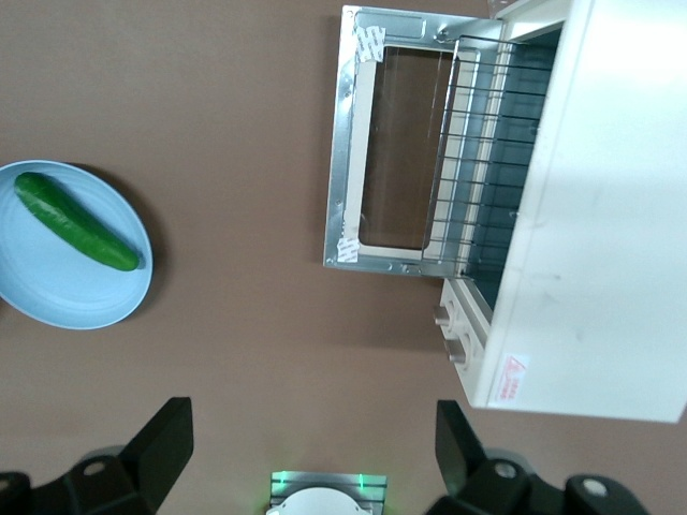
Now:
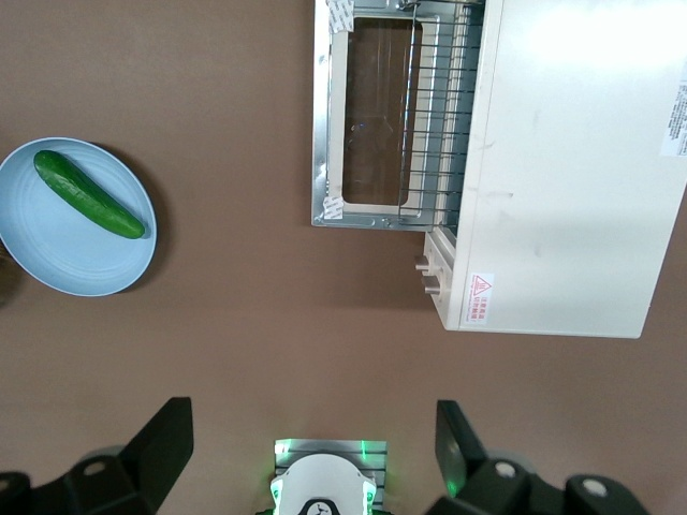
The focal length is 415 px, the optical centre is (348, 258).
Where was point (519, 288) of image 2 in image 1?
[554, 370]
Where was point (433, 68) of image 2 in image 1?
[467, 112]
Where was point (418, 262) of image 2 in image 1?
[437, 314]
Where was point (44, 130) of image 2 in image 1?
[27, 148]
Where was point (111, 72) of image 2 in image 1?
[104, 88]
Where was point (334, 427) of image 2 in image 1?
[333, 461]
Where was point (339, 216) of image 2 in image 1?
[354, 259]
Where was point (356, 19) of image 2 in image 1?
[387, 48]
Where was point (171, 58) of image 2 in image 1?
[173, 77]
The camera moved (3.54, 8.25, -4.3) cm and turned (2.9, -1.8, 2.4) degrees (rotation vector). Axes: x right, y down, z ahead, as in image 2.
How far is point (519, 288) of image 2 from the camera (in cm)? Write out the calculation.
Match in image 1: (554, 370)
Lens distortion: small
Without the rotation = (554, 370) rotated by (-2.9, 1.8, -2.4) degrees = (579, 386)
Parallax in y = 386 − 288 = 98 px
Pixels from centre = 386 − 258 = 128 px
Depth = (focal length × move down − pixels from centre × move ahead) ÷ parallax = (415 × 8.25 − 128 × (-4.3)) ÷ 98 = (3423.75 − (-550.4)) ÷ 98 = 3974.15 ÷ 98 = 40.6 cm
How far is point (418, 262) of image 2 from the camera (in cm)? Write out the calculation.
Match in image 1: (437, 314)
Lens distortion: small
Without the rotation = (437, 314) rotated by (-2.9, 1.8, -2.4) degrees = (454, 332)
Parallax in y = 332 − 262 = 70 px
Pixels from centre = 332 − 258 = 74 px
Depth = (focal length × move down − pixels from centre × move ahead) ÷ parallax = (415 × 8.25 − 74 × (-4.3)) ÷ 70 = (3423.75 − (-318.2)) ÷ 70 = 3741.95 ÷ 70 = 53.5 cm
